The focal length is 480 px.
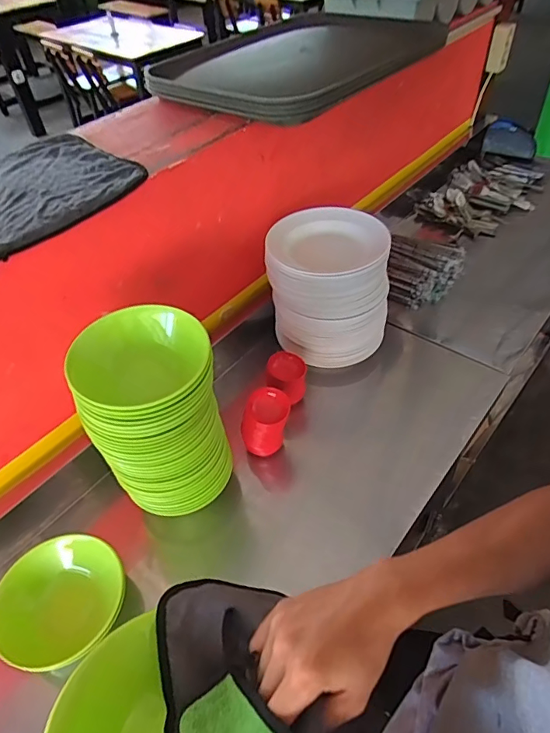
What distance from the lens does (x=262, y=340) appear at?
1076 mm

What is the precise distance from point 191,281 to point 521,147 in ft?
4.247

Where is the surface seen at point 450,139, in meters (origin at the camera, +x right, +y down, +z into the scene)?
(0.560, -0.722, 1.563)

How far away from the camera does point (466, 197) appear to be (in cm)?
144.9

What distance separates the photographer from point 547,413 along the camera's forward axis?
1.812 m

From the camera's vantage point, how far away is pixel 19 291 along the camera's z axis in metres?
0.626

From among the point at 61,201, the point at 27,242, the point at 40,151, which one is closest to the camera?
the point at 27,242

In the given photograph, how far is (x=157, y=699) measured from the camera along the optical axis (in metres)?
0.352

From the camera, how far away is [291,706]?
0.297 meters

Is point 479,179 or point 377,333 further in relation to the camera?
point 479,179

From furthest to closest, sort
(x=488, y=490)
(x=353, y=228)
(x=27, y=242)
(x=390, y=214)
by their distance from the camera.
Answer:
(x=488, y=490) > (x=390, y=214) > (x=353, y=228) > (x=27, y=242)

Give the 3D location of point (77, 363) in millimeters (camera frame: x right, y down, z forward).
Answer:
(-234, -3, 566)

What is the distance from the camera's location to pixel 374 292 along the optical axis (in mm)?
902

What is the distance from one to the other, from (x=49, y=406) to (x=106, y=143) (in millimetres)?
463

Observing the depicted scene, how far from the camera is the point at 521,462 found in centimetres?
176.3

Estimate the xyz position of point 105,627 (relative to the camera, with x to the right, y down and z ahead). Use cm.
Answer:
(-23.8, 36.7, 65.3)

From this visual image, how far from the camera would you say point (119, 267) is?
75.5cm

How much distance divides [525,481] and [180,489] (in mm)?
1559

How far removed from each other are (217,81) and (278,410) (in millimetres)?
865

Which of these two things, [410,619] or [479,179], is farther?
[479,179]

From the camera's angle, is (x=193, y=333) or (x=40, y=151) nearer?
(x=193, y=333)

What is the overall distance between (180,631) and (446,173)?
1.555 meters

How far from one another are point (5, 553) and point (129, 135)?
2.401ft
